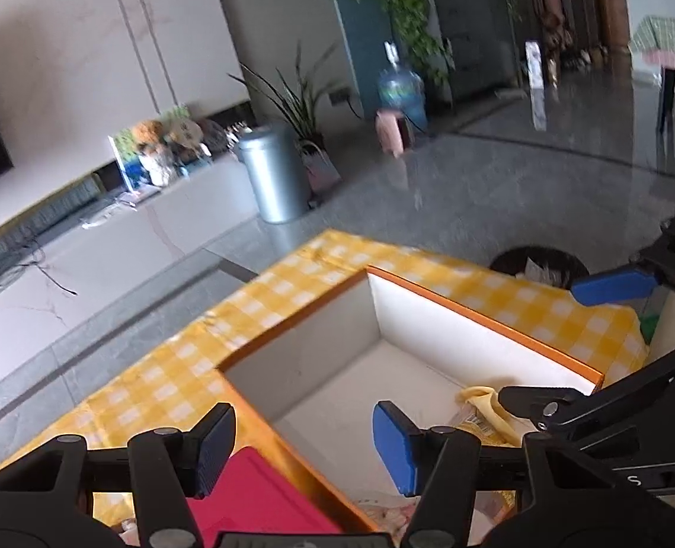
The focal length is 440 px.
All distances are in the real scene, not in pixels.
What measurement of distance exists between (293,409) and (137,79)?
5.820ft

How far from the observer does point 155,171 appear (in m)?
1.755

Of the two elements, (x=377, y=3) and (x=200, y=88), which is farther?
(x=377, y=3)

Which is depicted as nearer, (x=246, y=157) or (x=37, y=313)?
(x=37, y=313)

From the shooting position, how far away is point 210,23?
1819 mm

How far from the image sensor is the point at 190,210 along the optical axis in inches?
70.44

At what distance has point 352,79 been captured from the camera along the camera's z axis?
2.511 metres

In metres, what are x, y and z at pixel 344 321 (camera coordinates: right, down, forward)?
(0.008, 0.054, 0.501)

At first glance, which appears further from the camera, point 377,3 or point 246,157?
point 377,3

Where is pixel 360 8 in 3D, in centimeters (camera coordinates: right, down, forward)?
(16.9, -162.1, 234.9)

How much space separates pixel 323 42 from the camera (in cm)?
229.8

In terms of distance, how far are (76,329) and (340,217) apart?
1171 millimetres

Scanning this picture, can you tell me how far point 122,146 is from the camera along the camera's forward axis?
170.9 cm

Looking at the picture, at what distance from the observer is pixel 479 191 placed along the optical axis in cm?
176.0

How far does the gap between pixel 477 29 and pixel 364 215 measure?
1.975 metres

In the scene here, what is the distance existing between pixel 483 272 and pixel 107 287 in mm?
1487

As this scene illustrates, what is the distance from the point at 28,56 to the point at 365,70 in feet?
6.224

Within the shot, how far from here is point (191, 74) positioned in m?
1.842

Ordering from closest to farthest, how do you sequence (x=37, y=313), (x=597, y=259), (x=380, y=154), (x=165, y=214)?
(x=597, y=259) < (x=37, y=313) < (x=165, y=214) < (x=380, y=154)

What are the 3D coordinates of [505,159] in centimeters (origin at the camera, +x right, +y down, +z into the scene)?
(82.2, -56.7, 200.7)

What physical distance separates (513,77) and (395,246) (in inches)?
123.64

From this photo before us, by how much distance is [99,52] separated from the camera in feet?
4.952

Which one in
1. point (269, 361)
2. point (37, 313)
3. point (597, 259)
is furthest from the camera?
point (37, 313)
